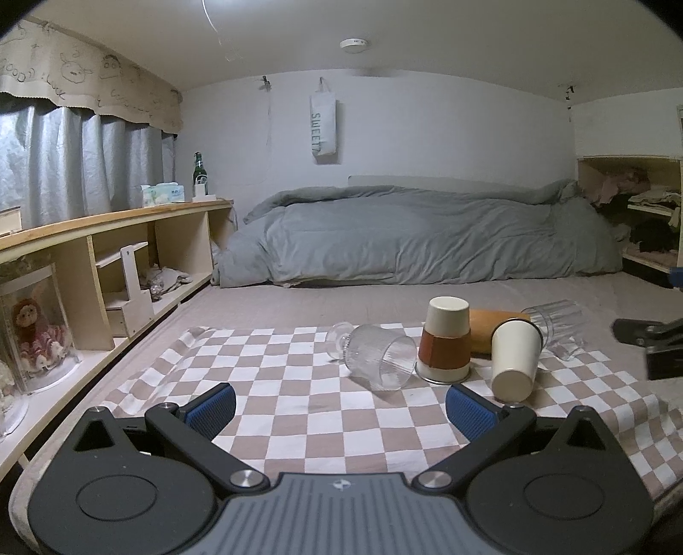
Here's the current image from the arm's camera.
Operator: Does the camera see point (x=322, y=369) from a shorter distance than point (x=515, y=383)? Answer in JSON.
Robot: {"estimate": false}
Operator: Compare the depth of point (x=266, y=418) and point (x=275, y=166). Which is farther? Answer in JSON.
Robot: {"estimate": "point (x=275, y=166)"}
Operator: depth of point (x=535, y=118)
Measure in centimeters. Answer in JSON.
Robot: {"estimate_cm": 129.0}
Operator: From where this photo was taken, how far away is point (x=370, y=283) in centimeters? Answer in JSON.
Robot: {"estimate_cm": 115.0}
Operator: Along the viewing direction, how far away is point (x=430, y=185) in centimeters? Answer in JSON.
Robot: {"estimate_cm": 141.9}
